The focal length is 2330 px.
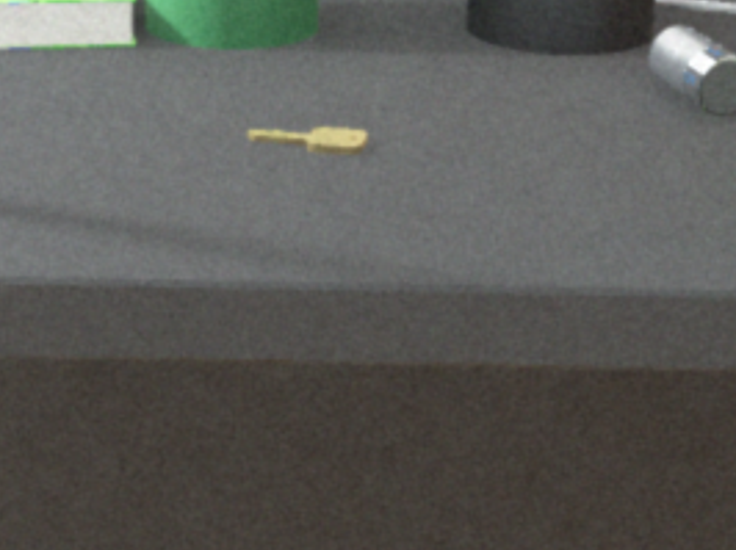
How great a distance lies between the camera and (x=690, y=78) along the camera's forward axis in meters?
0.975

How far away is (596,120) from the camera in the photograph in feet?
3.175

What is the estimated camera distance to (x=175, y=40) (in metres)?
1.059

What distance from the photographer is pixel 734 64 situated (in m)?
0.969

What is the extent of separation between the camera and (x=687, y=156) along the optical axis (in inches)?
36.48
